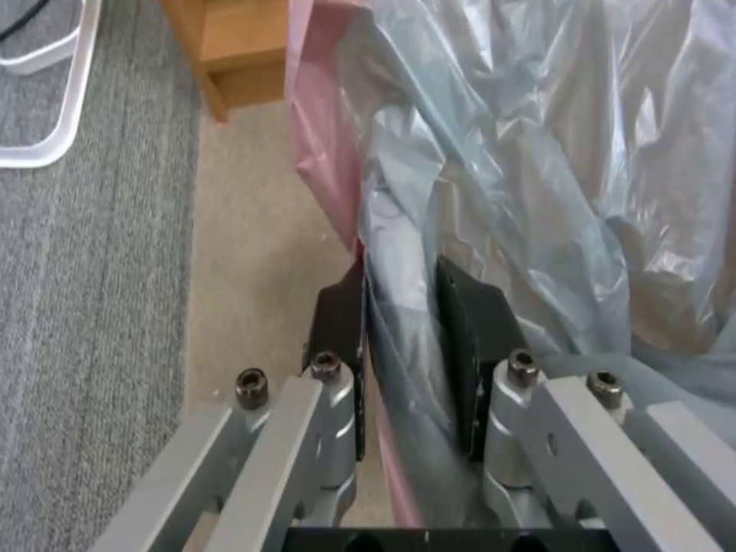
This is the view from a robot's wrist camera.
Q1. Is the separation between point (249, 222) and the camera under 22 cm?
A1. no

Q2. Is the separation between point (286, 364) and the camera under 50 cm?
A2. yes

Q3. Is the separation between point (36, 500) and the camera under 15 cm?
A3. no

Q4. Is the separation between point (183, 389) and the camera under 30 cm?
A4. no

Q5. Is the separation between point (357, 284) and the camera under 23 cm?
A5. yes

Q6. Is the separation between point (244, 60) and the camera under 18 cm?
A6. no

